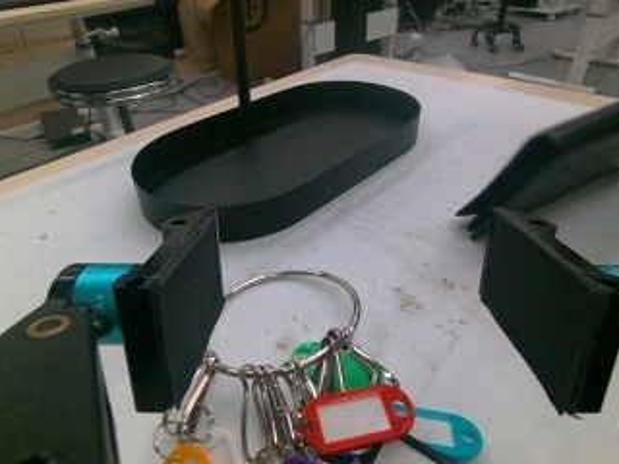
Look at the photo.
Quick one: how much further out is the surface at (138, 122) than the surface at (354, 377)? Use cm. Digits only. 196.5
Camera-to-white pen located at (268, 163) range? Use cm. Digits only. white pen not found
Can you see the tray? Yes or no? yes
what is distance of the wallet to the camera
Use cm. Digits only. 25.0
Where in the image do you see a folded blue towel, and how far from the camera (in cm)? not visible
